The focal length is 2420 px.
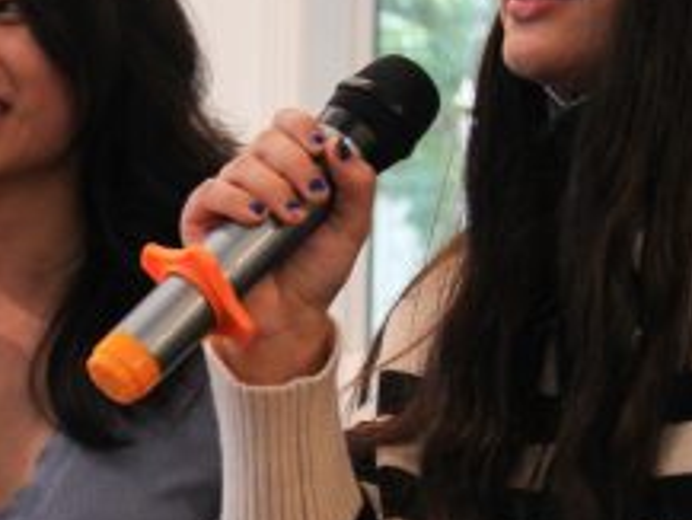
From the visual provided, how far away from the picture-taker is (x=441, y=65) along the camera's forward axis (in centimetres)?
482

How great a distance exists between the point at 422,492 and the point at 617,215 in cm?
20

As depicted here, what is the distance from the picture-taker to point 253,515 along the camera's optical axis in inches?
52.4

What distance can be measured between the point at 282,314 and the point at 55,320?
574 mm

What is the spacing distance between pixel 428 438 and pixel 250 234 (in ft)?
0.62

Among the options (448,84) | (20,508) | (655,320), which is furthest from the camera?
(448,84)

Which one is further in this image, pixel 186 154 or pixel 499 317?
pixel 186 154

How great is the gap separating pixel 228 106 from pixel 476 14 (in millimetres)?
526

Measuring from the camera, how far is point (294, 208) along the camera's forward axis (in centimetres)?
129

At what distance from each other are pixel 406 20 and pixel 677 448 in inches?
142

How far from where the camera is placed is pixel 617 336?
4.28 ft

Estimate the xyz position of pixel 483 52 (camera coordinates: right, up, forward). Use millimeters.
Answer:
(86, 130, 1516)

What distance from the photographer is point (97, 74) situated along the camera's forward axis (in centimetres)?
186

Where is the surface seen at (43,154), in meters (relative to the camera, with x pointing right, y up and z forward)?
(-0.23, 0.08, 1.85)

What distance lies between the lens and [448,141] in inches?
187

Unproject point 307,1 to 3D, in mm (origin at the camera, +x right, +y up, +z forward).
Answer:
(-74, 498, 4661)

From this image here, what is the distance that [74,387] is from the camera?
180 cm

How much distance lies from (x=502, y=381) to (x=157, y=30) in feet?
2.17

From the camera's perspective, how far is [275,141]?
130 centimetres

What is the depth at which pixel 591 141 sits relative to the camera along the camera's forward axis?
4.42 ft

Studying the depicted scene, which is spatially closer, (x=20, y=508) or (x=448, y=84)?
(x=20, y=508)

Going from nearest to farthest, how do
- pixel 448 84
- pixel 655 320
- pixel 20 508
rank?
1. pixel 655 320
2. pixel 20 508
3. pixel 448 84
